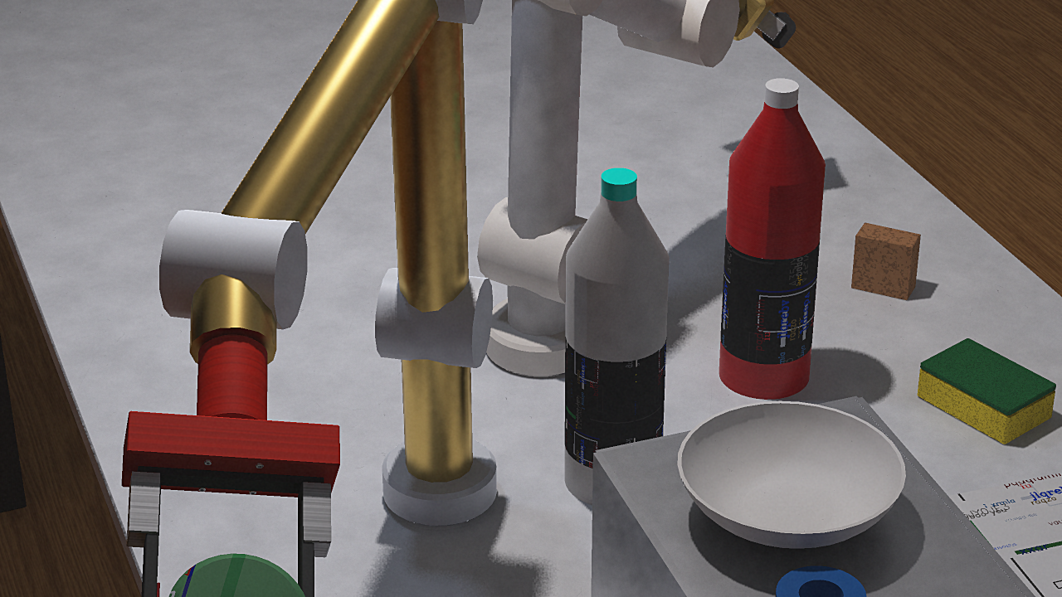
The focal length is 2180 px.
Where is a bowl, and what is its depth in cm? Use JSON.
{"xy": [791, 473], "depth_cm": 171.0}
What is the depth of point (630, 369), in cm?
186.8
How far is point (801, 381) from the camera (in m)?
2.097
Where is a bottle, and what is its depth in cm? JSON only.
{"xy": [613, 331], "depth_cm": 184.6}
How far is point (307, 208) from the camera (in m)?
1.568
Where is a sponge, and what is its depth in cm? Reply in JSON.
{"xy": [986, 390], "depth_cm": 203.1}
